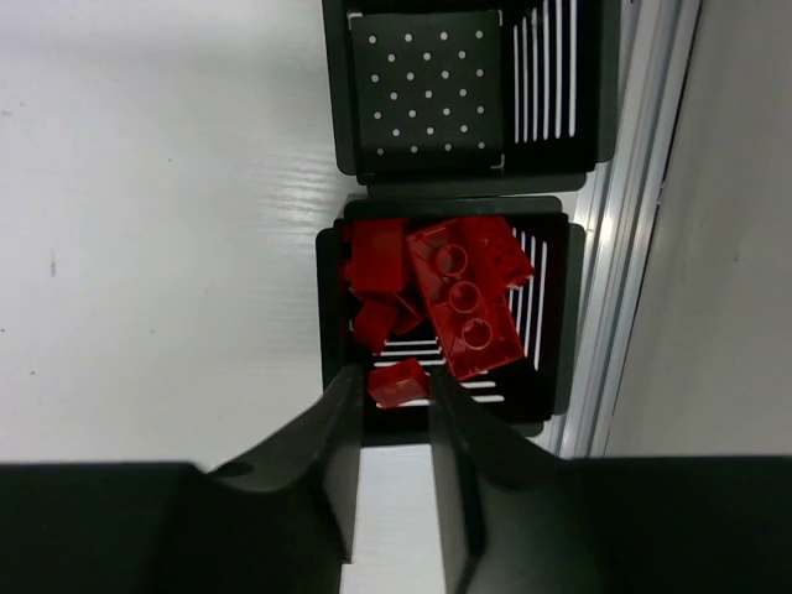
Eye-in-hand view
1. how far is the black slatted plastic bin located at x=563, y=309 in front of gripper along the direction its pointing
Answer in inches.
The black slatted plastic bin located at x=563, y=309: 1.0 inches.
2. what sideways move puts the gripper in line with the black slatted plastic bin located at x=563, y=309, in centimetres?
My estimate is 5.7 centimetres right.
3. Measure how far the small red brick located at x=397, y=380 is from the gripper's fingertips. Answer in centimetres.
Close to 0.7 centimetres.
